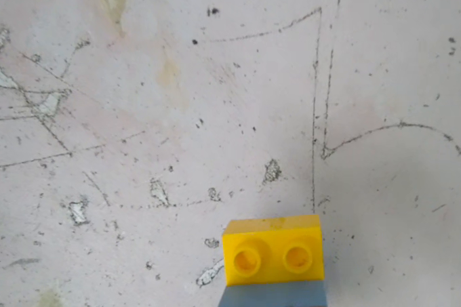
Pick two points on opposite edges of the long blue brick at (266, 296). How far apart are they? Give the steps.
Real span ≈ 3.1 cm
Edges: (220, 299), (325, 293)
Span in pixels = √((325 − 220)² + (299 − 293)²) = 105 px
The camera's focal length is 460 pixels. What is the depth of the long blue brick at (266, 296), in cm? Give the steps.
Depth = focal length × real span / span in pixels = 460 × 3.1 / 105 = 13.6 cm
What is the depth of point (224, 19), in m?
0.19
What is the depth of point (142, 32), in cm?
19.0
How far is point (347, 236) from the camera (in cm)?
20.2
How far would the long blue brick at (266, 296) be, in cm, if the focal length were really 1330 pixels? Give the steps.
Depth = focal length × real span / span in pixels = 1330 × 3.1 / 105 = 39.3 cm
